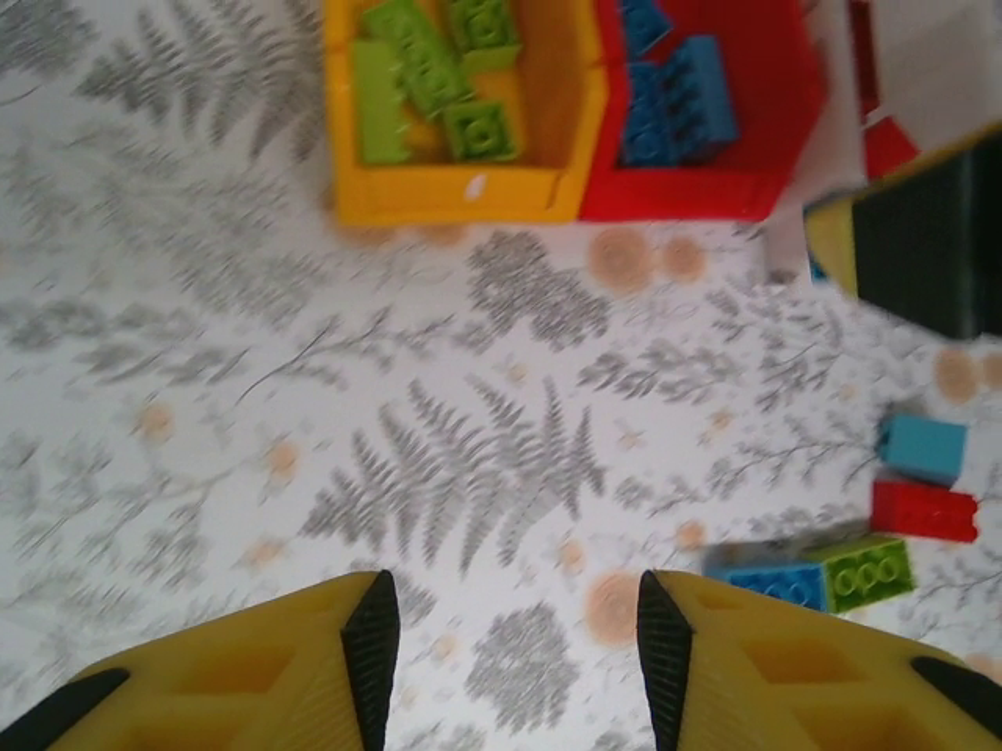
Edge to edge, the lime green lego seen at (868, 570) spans 4 cm.
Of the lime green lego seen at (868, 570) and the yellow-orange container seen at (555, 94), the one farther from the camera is the lime green lego.
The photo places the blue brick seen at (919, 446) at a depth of 37 cm.
